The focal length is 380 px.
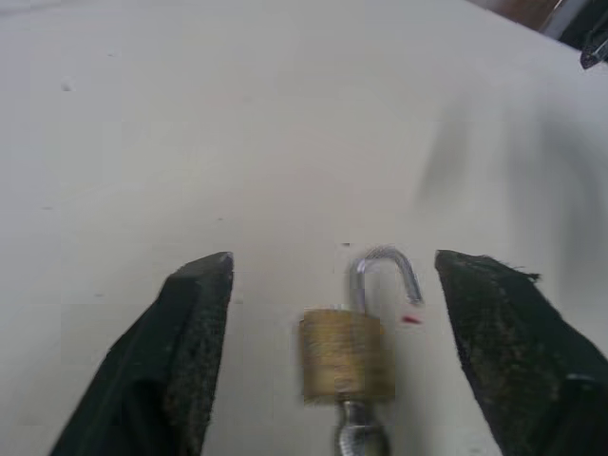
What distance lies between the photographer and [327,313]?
0.118 meters

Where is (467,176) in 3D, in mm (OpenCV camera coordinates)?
(90, -29, 206)

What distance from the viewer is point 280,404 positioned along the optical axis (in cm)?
9.9

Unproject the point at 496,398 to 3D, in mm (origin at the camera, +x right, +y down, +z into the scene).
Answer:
(36, 32, 70)

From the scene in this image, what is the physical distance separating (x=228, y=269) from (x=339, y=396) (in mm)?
48

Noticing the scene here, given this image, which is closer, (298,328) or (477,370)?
(477,370)

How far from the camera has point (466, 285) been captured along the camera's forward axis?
0.272 feet

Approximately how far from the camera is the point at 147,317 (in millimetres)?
68

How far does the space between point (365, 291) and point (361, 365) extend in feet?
0.093

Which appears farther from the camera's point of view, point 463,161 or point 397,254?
point 463,161

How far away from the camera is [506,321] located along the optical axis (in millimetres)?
68

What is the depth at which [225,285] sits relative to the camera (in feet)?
0.294

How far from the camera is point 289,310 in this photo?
117mm

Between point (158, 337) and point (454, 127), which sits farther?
point (454, 127)

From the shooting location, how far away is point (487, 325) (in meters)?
0.073

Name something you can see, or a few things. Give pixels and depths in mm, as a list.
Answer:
- key (362, 439): 100 mm
- brass padlock (349, 353): 111 mm

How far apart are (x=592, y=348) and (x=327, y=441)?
0.218 feet

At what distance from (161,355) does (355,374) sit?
6.4 cm
